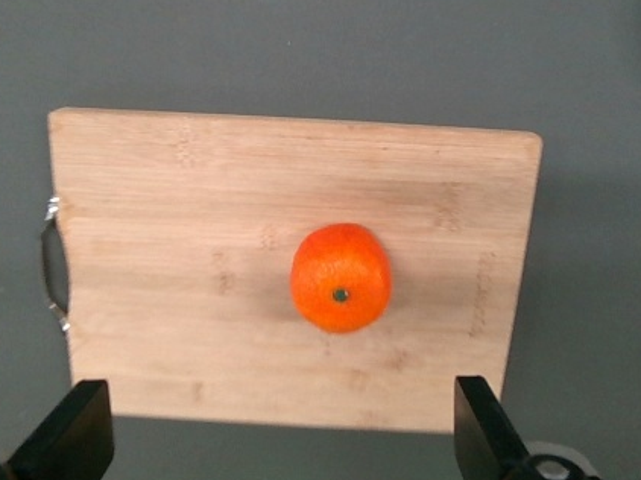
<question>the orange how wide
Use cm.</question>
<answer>about 7 cm</answer>
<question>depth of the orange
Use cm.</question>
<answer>about 37 cm</answer>
